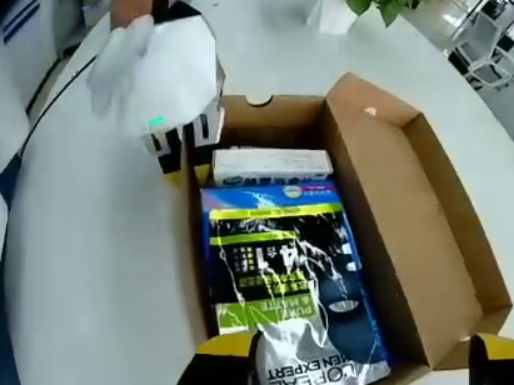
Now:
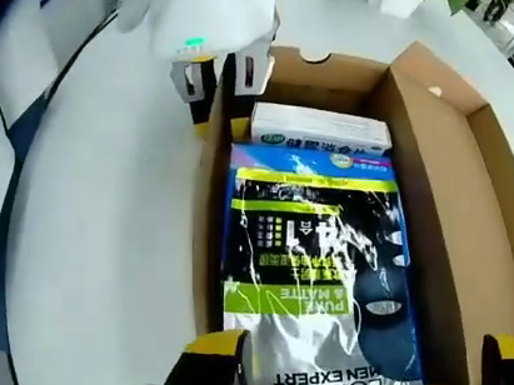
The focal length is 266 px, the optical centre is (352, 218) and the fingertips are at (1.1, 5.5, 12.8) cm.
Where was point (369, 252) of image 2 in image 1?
[325, 263]
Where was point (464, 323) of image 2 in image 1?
[412, 309]
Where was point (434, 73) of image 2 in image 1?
[367, 96]
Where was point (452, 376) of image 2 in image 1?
[411, 354]
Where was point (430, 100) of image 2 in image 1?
[366, 121]
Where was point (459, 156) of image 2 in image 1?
[396, 169]
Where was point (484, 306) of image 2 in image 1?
[434, 297]
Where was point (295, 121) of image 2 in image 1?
[249, 164]
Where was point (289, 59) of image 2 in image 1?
[237, 106]
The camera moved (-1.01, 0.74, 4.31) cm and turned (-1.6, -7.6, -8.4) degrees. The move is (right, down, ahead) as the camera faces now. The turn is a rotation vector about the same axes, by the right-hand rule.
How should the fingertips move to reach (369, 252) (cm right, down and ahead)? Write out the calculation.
Same point in image 1: (325, 263)
Lens distortion: too large to triangulate
Estimated depth ≈ 18.3 cm
Right of the camera = (x - centre x) · depth / focal length = (369 - 352) · 18.3 / 266 = 1.2 cm
Down from the camera = (y - centre y) · depth / focal length = (252 - 218) · 18.3 / 266 = 2.3 cm
From the fingertips = (right, down, depth) - fingertips = (1.2, 2.3, 18.3) - (1.1, 5.5, 12.8) = (0.1, -3.2, 5.5) cm
Between the fingers? no
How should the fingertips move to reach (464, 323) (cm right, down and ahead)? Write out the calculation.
Same point in image 1: (412, 309)
Lens distortion: too large to triangulate
Estimated depth ≈ 15.9 cm
Right of the camera ≈ 7.6 cm
Down from the camera ≈ 7.1 cm
From the fingertips = (right, down, depth) - fingertips = (7.6, 7.1, 15.9) - (1.1, 5.5, 12.8) = (6.5, 1.6, 3.1) cm
Between the fingers? no
